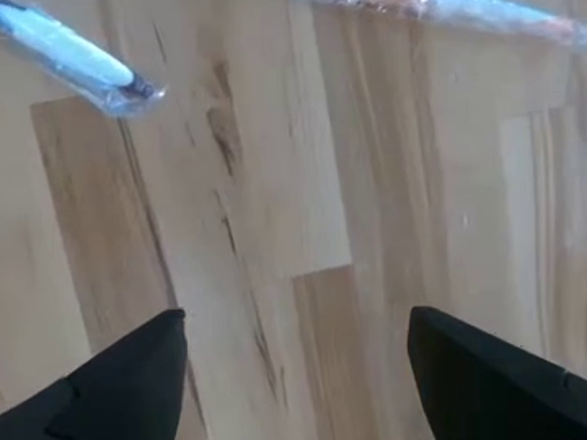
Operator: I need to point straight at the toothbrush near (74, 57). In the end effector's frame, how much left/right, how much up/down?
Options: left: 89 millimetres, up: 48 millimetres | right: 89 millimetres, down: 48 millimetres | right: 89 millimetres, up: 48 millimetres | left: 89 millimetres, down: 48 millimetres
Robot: left: 89 millimetres, up: 48 millimetres
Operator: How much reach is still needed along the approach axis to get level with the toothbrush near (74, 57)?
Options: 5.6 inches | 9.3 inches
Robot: 5.6 inches
